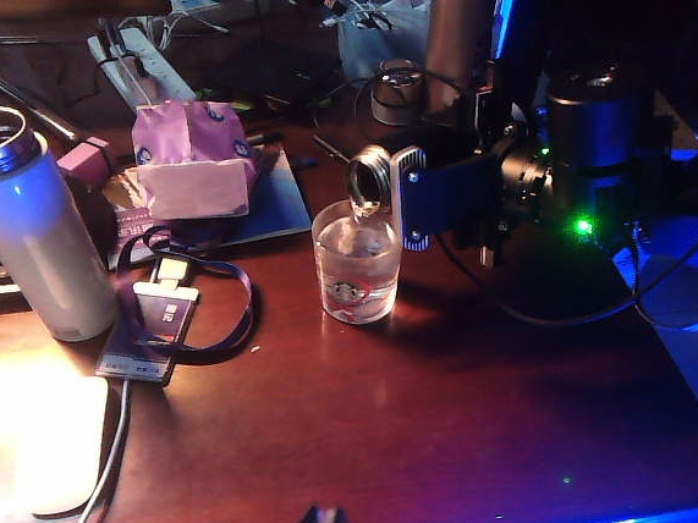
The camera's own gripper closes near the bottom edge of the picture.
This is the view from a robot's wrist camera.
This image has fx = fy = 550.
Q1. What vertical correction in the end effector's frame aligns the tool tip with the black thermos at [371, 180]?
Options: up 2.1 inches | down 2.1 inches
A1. down 2.1 inches

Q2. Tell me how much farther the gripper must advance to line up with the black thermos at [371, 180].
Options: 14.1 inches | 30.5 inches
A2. 14.1 inches

